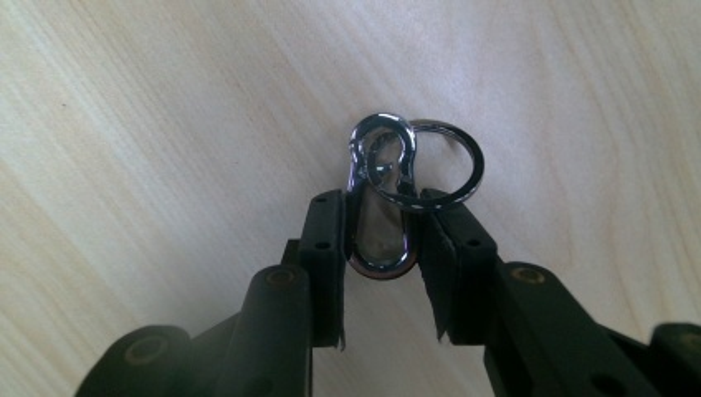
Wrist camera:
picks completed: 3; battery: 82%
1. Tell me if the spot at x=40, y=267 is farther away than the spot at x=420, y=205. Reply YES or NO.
YES
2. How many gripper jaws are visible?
Two jaws.
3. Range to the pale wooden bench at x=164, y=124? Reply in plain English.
Relative to the camera, the pale wooden bench at x=164, y=124 sits at a depth of 10.7 centimetres.
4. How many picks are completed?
3 picks are completed.
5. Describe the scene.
A black two-fingered gripper reaches in from the bottom of the view, its jaws on either side of a shiny metal clip with a round ring attached. Beneath them is a pale surface with a wood grain, and nothing else is lying on it.
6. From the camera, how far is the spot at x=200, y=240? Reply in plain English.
In camera coordinates, the spot at x=200, y=240 has a depth of 11.6 centimetres.
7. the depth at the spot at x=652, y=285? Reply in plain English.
Looking through the camera, the spot at x=652, y=285 is about 11.6 centimetres away.
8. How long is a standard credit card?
About 8.6 cm.
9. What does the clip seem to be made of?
It seems to be made of shiny, polished metal.
